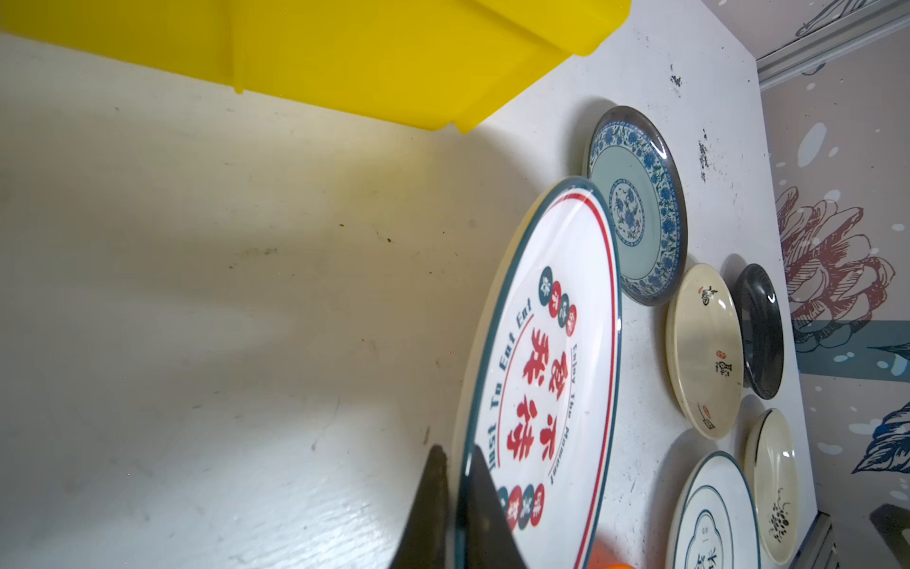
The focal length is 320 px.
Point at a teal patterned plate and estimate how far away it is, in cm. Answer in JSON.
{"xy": [630, 167], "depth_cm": 28.4}
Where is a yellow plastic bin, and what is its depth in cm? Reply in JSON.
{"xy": [424, 64], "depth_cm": 11.6}
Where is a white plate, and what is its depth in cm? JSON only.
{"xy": [538, 399], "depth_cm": 16.3}
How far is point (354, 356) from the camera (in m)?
0.139
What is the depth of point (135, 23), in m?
0.088
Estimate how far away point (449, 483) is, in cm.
7.7
